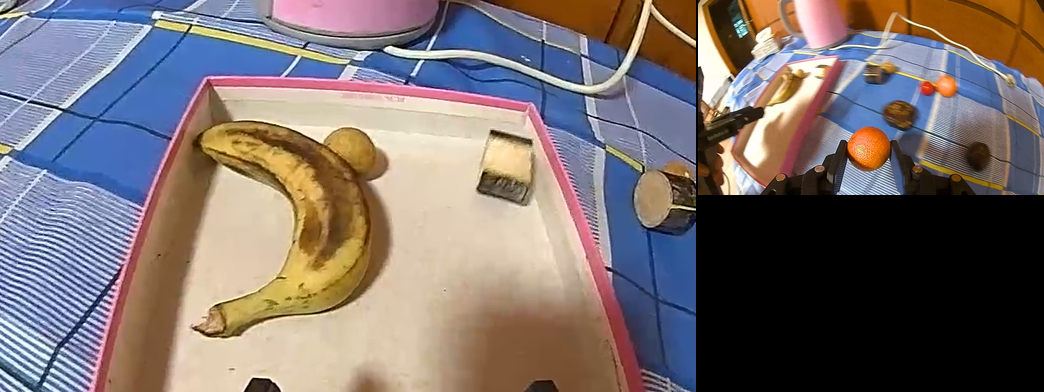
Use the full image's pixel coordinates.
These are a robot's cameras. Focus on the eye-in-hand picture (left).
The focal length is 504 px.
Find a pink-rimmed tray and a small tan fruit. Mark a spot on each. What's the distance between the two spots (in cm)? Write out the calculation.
Pink-rimmed tray: pixel (584, 226), depth ≈ 21.9 cm
Small tan fruit: pixel (353, 150), depth ≈ 23.3 cm
Gap across the image ≈ 11.2 cm
Depth gap = 23.3 - 21.9 = 1.4 cm
Straight-line distance = √(gap across the image² + depth gap²) = √(11.2² + 1.4²) = 11.3 cm
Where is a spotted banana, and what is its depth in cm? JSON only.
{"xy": [306, 226], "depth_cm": 19.9}
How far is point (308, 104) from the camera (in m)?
0.262
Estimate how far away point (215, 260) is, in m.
0.207
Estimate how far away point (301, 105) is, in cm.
26.2
